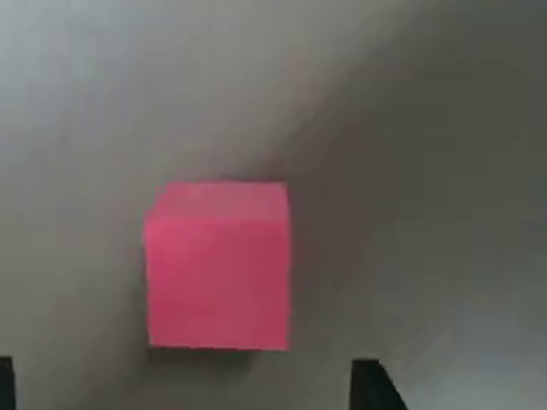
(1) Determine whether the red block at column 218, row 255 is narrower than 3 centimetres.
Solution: no
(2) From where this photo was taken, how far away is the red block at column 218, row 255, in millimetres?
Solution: about 229 millimetres
